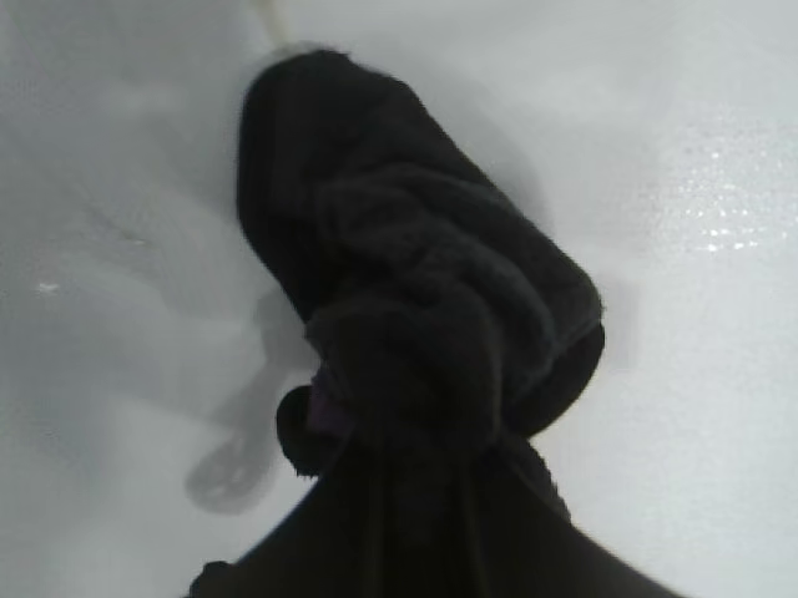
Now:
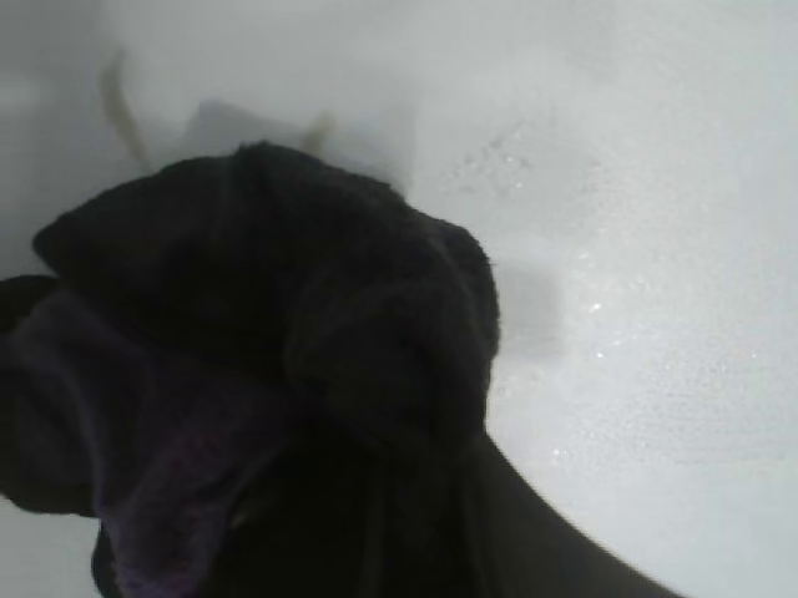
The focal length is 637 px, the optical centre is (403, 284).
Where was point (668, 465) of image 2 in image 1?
[698, 261]
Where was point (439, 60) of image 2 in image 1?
out of view
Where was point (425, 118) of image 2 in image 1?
out of view
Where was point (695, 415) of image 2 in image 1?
[725, 202]
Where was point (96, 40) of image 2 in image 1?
out of view
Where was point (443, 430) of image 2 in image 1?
on the gripper
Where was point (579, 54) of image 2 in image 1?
out of view
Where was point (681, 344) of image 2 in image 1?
[702, 120]
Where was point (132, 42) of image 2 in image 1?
out of view
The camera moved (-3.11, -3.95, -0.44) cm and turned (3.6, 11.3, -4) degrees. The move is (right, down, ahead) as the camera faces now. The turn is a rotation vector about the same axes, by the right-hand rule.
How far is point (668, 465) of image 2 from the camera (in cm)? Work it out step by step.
In image 1: (698, 261)
Lens distortion: small
Without the rotation = (698, 261) rotated by (-3.6, -11.3, 4) degrees = (556, 316)
Shift in y = 316 - 465 = -149 px
Pixels from centre = 316 - 284 = 32 px
Depth = (focal length · move down - pixels from centre · move ahead) / shift = (637 · (-3.95) - 32 · (-0.44)) / (-149) = (-2516.15 - (-14.08)) / (-149) = -2502.07 / (-149) = 16.8 cm
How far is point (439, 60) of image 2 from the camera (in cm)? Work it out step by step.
In image 1: out of view, so can't triangulate
Depth by eye ≈ 14.9 cm
